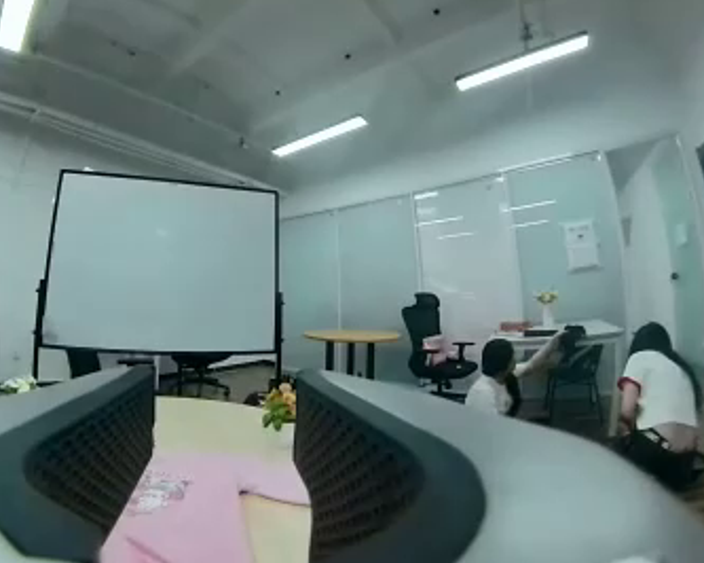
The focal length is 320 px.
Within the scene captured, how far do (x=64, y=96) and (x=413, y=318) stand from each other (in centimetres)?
440.7

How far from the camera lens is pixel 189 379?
10.570 ft

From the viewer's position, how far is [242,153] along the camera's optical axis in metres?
4.311

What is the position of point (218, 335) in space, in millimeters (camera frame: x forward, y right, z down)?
(1527, -643, 291)

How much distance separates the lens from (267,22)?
2.480 m

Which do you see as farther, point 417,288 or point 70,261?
point 417,288

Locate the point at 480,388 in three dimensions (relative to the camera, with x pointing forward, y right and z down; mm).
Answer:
(2060, 797, 646)

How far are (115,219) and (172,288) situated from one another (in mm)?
454

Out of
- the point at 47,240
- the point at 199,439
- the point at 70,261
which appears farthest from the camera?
the point at 47,240

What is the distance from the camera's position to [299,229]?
4906 mm

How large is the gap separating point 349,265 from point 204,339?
312.3cm

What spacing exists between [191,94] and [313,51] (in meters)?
1.666

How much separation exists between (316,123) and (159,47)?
2.477m

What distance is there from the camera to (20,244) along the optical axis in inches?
74.79

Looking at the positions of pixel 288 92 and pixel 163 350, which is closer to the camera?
pixel 163 350

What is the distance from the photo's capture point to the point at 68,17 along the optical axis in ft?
5.023

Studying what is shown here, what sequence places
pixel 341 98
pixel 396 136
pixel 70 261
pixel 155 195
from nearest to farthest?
pixel 70 261 → pixel 155 195 → pixel 341 98 → pixel 396 136

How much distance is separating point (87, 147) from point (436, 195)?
420.0 cm

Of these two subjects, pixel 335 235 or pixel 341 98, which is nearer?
pixel 341 98

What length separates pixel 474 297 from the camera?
3775mm

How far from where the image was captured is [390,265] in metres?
4.239

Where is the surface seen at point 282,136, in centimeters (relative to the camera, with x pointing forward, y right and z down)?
(454.7, -96.9, -221.7)

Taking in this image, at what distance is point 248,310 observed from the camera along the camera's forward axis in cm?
162.0
